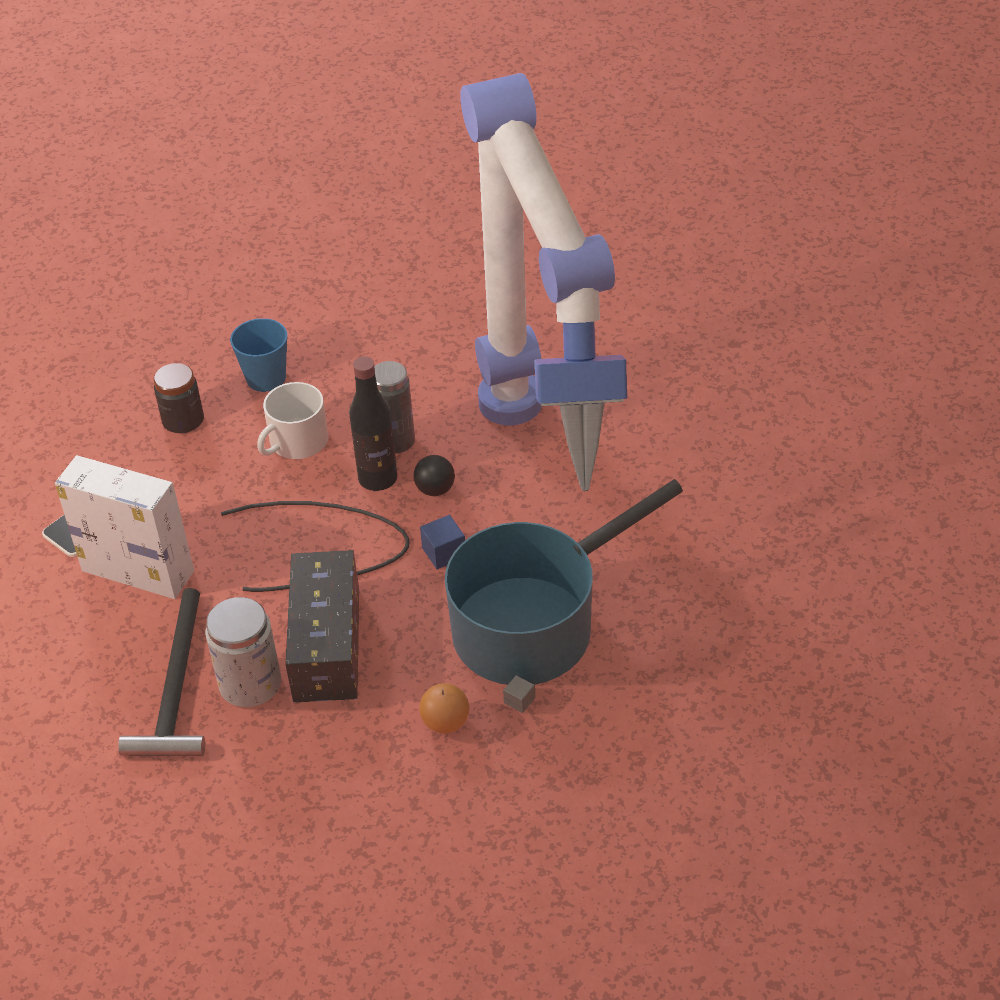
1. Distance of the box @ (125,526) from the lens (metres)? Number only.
2.52
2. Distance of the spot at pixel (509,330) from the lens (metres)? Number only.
2.70
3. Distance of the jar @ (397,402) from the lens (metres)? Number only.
2.71
